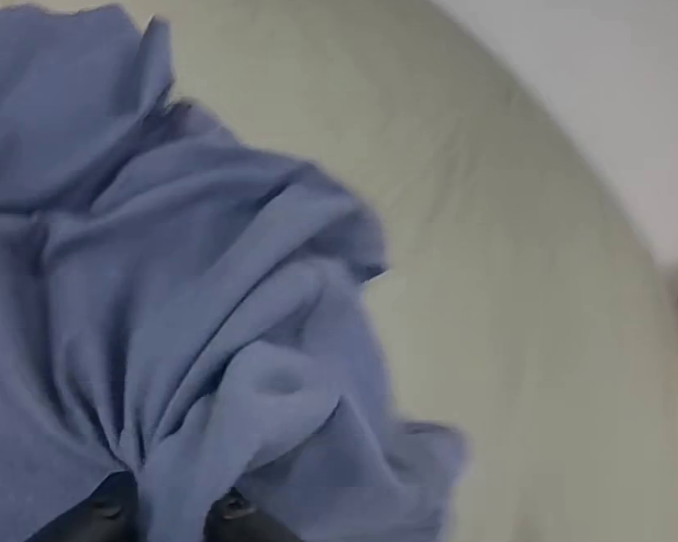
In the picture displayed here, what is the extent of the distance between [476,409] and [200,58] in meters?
0.284

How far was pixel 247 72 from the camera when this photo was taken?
308mm

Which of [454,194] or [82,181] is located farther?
[454,194]

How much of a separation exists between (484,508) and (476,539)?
0.019 metres

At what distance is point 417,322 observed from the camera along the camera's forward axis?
11.06 inches

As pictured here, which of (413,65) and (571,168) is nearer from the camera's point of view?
(413,65)

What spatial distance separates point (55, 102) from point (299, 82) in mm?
210

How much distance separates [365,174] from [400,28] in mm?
375

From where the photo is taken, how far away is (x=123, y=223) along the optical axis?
0.523 ft

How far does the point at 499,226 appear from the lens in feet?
1.396

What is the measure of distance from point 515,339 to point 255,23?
1.062 ft

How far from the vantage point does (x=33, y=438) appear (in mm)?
114

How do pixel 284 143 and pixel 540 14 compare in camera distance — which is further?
pixel 540 14

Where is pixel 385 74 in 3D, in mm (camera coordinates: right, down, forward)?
(56, -193, 452)

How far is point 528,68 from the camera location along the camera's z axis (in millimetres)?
914

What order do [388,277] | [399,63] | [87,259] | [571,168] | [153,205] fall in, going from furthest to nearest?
[571,168] → [399,63] → [388,277] → [153,205] → [87,259]

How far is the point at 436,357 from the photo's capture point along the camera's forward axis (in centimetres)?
27.7

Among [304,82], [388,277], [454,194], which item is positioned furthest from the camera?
[454,194]

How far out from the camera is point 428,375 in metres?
0.265

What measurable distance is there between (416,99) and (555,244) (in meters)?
0.219

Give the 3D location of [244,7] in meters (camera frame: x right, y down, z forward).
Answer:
(-0.067, -0.230, 0.366)

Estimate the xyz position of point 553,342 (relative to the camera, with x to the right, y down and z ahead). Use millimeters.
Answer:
(192, 59, 394)

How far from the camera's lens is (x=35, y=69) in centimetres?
16.4
